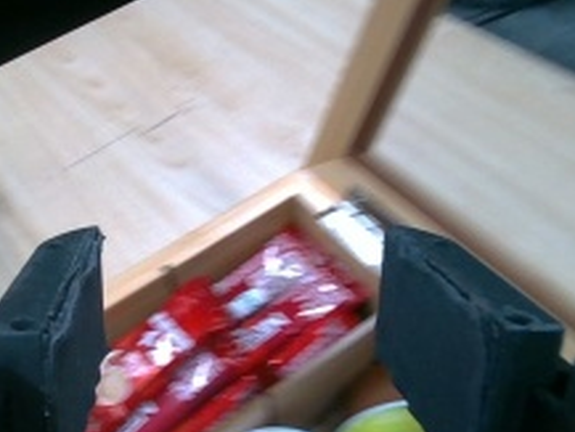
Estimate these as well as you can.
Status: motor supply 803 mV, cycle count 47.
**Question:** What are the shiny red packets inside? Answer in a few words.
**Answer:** In a wooden box

**Question:** Camera-to-red sachets located at 215,351 range?
**Answer:** 0.215 m

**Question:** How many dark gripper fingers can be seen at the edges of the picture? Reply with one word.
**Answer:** Two

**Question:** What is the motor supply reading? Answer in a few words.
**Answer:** 803 mV

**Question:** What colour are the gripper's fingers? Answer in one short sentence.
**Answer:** The gripper's fingers are black.

